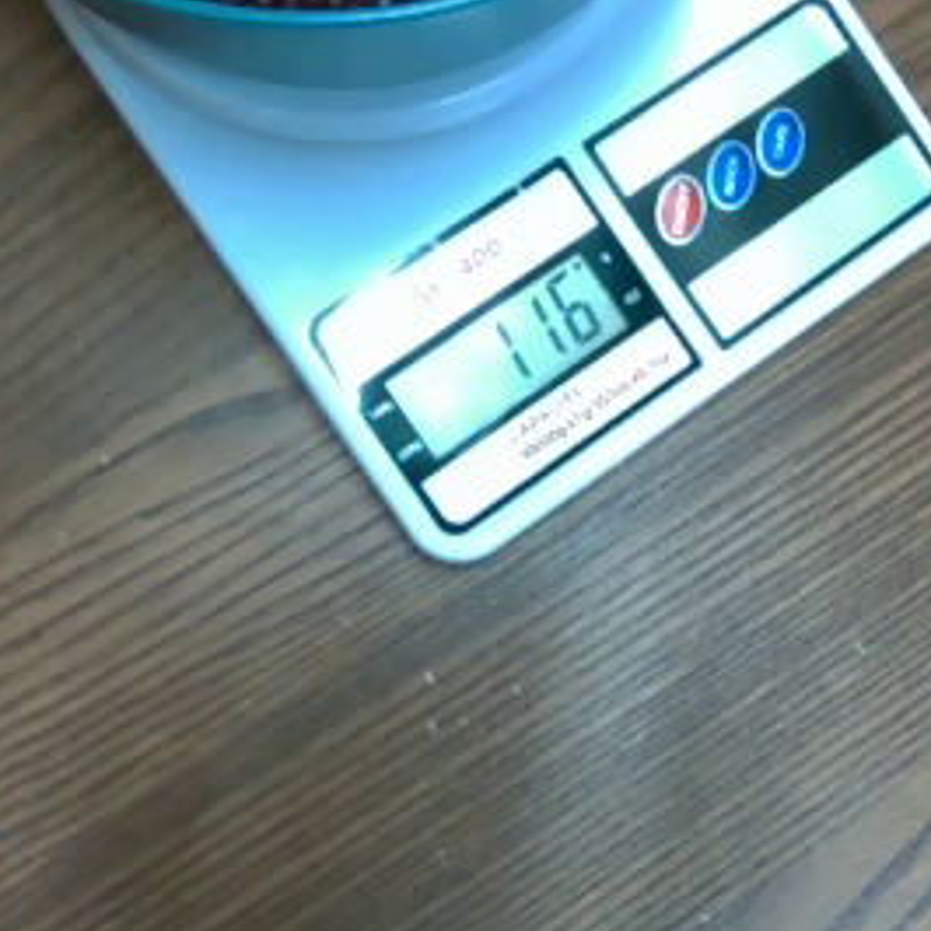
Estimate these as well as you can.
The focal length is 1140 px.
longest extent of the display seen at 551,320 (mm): 51
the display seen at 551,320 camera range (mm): 248
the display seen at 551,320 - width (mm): 20
